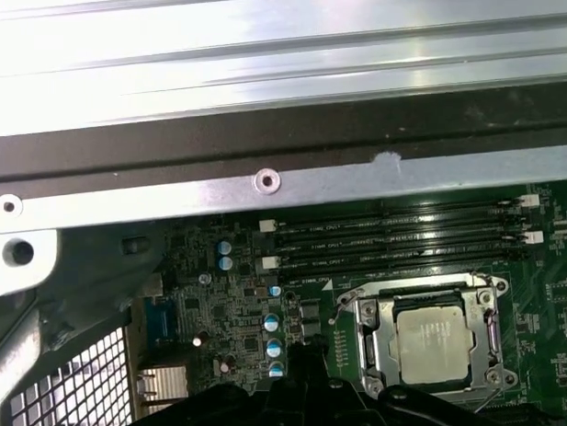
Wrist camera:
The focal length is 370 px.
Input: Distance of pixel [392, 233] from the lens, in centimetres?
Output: 21.7 cm, roughly.
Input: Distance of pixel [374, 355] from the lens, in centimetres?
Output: 21.2 cm, roughly.
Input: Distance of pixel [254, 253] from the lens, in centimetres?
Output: 21.9 cm, roughly.
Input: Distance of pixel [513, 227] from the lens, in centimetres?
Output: 21.1 cm, roughly.
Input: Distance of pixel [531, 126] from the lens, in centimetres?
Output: 6.8 cm, roughly.
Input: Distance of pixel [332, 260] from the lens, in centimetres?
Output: 21.8 cm, roughly.
